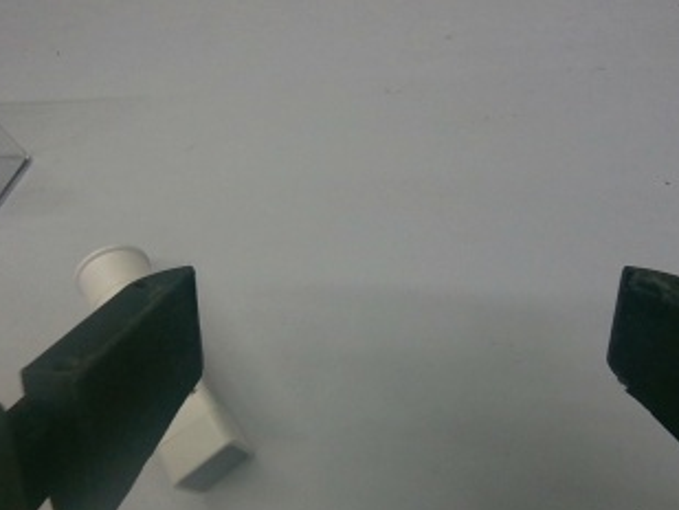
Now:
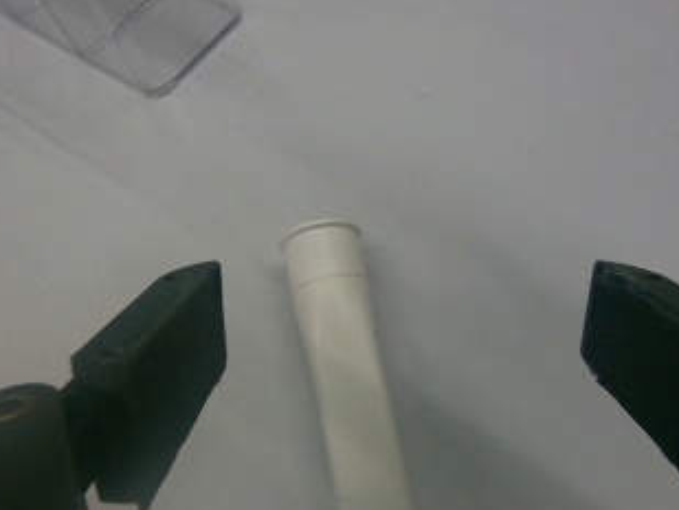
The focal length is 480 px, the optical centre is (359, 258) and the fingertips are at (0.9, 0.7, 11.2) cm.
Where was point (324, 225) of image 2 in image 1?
[110, 250]
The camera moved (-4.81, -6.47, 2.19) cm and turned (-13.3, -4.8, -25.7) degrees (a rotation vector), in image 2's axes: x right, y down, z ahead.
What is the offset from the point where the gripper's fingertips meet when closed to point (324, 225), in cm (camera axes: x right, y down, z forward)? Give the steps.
In image 1: (110, 250)
Lens distortion: small
Corrected for the turn = (110, 250) rotated by (13.3, 4.8, 25.7) degrees = (199, 40)
Shift in y = 40 − 225 = -185 px
Pixels from centre = 40 − 258 = -218 px
Depth = (focal length × move down − pixels from centre × move ahead) / shift = (480 × (-6.47) − (-218) × 2.19) / (-185) = (-3105.6 − (-477.42)) / (-185) = -2628.18 / (-185) = 14.2 cm
Right of the camera = (x − centre x) × depth / focal length = (324 − 359) × 14.2 / 480 = -1.0 cm
Down from the camera = (y − centre y) × depth / focal length = (225 − 258) × 14.2 / 480 = -1.0 cm
Offset = (right, down, depth) − fingertips = (-1.0, -1.0, 14.2) − (0.9, 0.7, 11.2) = (-1.9, -1.7, 3.0) cm
Between the fingers? no
